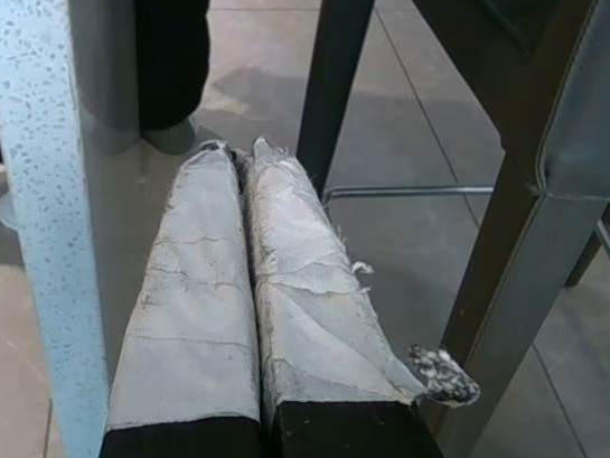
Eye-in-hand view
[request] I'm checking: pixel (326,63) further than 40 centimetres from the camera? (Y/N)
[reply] Y
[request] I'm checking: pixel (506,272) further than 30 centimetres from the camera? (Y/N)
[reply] Y
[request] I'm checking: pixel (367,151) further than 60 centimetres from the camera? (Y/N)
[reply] Y
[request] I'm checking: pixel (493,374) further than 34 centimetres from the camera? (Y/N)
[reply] Y
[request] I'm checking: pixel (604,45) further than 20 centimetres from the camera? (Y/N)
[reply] Y
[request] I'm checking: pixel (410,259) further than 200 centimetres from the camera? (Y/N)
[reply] N
